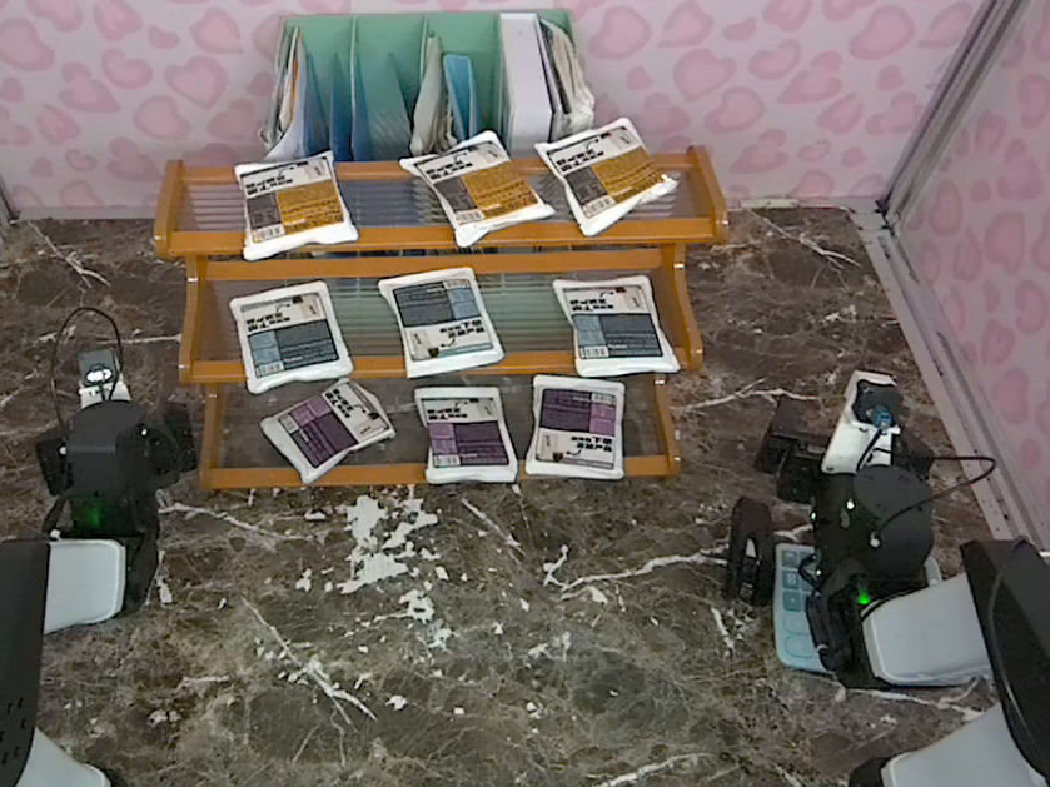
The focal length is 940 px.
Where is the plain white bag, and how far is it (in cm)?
(317, 433), 98.4 cm
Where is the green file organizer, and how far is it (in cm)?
(364, 86), 112.4 cm
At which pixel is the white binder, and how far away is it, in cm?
(527, 105), 96.4 cm
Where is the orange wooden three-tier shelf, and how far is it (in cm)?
(468, 318), 91.3 cm
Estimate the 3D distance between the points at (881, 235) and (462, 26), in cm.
63.2
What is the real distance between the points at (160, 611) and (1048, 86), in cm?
106.5
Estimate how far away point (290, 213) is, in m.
0.805
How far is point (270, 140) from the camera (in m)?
0.952
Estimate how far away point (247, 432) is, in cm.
102.6
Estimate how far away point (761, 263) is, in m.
1.187
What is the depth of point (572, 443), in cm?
97.4
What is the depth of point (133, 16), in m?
1.061
